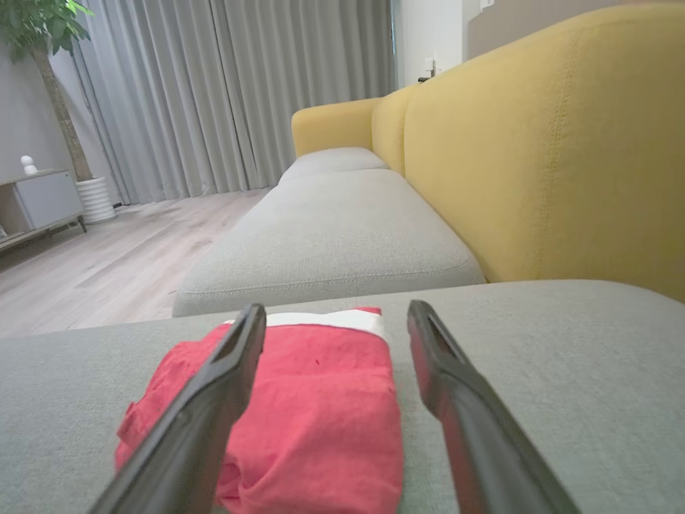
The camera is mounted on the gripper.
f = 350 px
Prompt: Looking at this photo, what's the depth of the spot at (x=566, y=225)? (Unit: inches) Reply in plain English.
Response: That's 20.5 in.

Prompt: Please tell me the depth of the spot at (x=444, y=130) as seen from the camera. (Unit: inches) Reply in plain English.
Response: It's 36.4 in away.

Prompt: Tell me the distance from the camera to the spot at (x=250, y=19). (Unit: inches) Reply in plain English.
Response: It's roughly 124.0 in from the lens.

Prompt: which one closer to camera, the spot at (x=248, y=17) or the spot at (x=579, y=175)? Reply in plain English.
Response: The spot at (x=579, y=175) is closer to the camera.

